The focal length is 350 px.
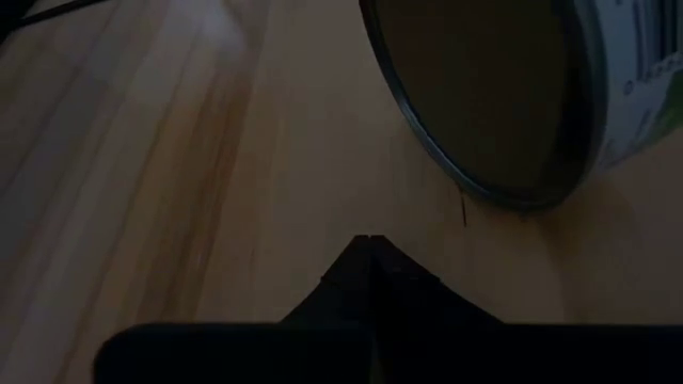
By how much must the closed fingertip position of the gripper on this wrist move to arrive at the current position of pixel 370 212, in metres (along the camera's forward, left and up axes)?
(0.000, 0.002, 0.013)

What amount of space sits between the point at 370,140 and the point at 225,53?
0.109 m

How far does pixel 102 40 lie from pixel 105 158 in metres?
0.118

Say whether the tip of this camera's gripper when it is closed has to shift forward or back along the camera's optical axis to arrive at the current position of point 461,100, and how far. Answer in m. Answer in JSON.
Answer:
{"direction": "back", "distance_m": 0.027}

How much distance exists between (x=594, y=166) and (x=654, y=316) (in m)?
0.047

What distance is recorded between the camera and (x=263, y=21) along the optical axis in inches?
7.35

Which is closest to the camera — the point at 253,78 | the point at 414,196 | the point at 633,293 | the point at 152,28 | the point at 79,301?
the point at 633,293

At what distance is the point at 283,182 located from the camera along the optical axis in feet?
0.410

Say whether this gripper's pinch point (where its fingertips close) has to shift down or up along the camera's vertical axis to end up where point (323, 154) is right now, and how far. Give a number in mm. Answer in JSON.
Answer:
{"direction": "up", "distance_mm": 34}

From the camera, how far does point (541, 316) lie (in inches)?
3.37

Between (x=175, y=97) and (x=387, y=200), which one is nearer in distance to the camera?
(x=387, y=200)

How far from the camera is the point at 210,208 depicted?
0.131 meters

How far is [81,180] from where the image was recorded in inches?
6.54

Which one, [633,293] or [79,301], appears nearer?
[633,293]

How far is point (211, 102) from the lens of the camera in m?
0.165

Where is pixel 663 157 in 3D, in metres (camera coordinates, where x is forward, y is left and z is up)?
(0.095, -0.088, 0.010)

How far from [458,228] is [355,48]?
0.309ft

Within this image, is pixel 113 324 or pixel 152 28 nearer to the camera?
pixel 113 324

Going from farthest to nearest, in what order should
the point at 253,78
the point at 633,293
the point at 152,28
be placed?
the point at 152,28 > the point at 253,78 > the point at 633,293

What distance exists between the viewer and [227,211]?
0.127 meters

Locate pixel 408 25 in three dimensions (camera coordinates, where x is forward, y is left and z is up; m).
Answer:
(0.088, -0.016, 0.044)

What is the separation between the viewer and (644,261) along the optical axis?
8.4 centimetres

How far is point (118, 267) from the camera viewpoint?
134mm

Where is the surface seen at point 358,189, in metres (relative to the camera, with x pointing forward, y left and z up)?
(0.114, -0.005, 0.002)

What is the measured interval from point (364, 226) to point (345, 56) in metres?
0.082

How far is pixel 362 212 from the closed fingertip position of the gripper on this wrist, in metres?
0.014
